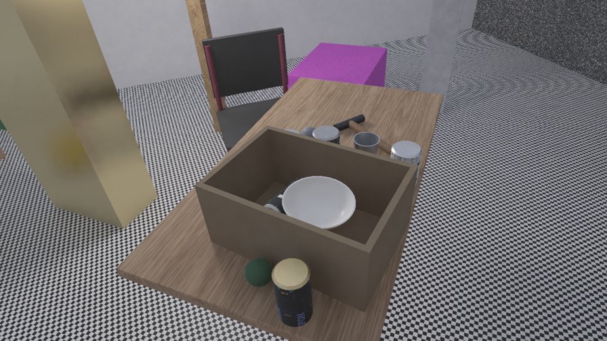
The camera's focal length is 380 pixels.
Operator: What distance separates the can at x=292, y=291 from the camera?
Robot: 62.4 cm
Operator: Depth to the bowl at x=319, y=201, please.
Robot: 80.8 cm
Operator: Along the viewing direction, how far away is the spot at pixel x=347, y=198?
Robot: 78.9 cm
Operator: I'm trying to tell which is farther from the camera, the spot at pixel x=39, y=4 or the ball at x=258, y=272.
Robot: the spot at pixel x=39, y=4
Operator: At what distance from the camera does the spot at pixel x=101, y=163 appear?
Robot: 183.6 cm
Operator: How far is the ball at x=258, y=272 located from the can at x=292, y=291?
Robot: 13.1 cm
Operator: Now find how far the spot at pixel x=197, y=235 is from the bowl at x=319, y=201.
Robot: 30.7 cm
Operator: How far away from the viewer does the spot at pixel x=270, y=269 sit?
Robot: 75.0 cm
